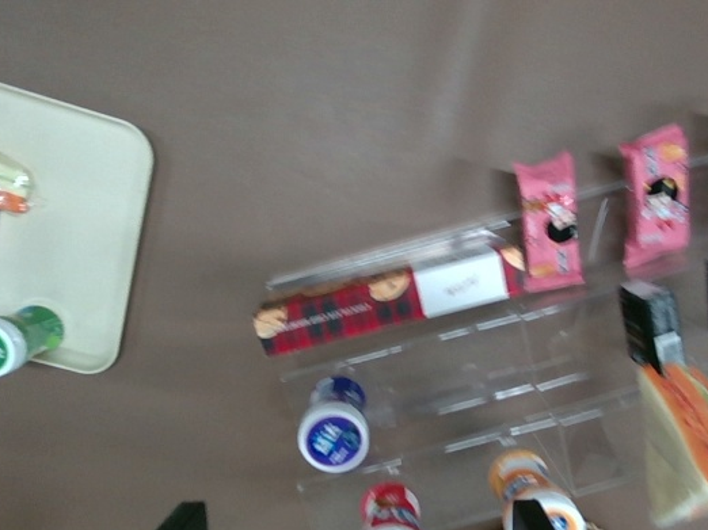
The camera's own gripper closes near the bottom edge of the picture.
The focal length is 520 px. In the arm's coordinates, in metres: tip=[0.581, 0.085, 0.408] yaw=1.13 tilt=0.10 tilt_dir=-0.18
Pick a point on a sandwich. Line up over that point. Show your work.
Sandwich: at (707, 466)
Spot straight below the gripper: (378, 308)
Offset right in the picture ≈ 0.226 m
Offset up in the picture ≈ -0.093 m
Picture right, in the arm's axes = (cos(yaw), sin(yaw)) = (cos(1.13), sin(1.13)) = (0.427, 0.904)
Picture up, in the arm's axes = (-sin(yaw), cos(yaw)) = (-0.904, 0.427)
Move = offset right × picture right + offset up × picture up = 0.226 × (0.427, 0.904) + (-0.093) × (-0.904, 0.427) = (0.181, 0.165) m
Target = tip + move = (0.581, 0.085) + (0.181, 0.165) = (0.762, 0.250) m
Length of the move = √(0.181² + 0.165²) = 0.245 m
Lined up already (within 0.02 m)? 0.245 ≥ 0.02, so no
